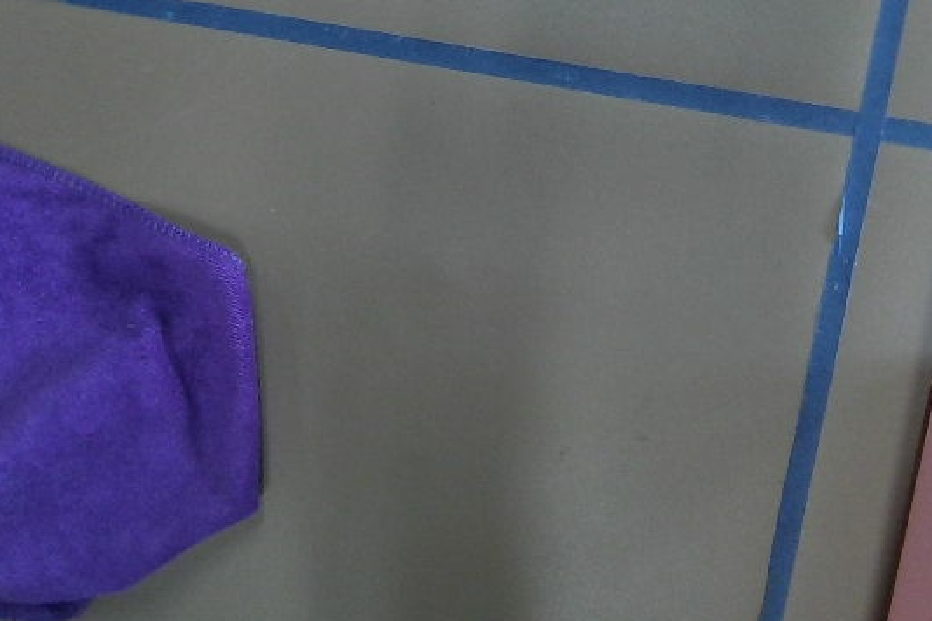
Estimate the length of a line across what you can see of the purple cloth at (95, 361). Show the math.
Real size ≈ 16.5 cm
Edges: (95, 187), (95, 595)
Apparent size = 595 − 187 = 408 px
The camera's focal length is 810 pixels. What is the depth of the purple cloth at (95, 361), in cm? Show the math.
Depth = focal length × real size / apparent size = 810 × 16.5 / 408 = 32.8 cm
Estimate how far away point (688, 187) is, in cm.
32.4
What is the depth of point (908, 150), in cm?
31.7
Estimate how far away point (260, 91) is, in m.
0.339
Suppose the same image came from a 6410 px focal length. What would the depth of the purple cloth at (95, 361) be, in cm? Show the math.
Depth = focal length × real size / apparent size = 6410 × 16.5 / 408 = 259.2 cm
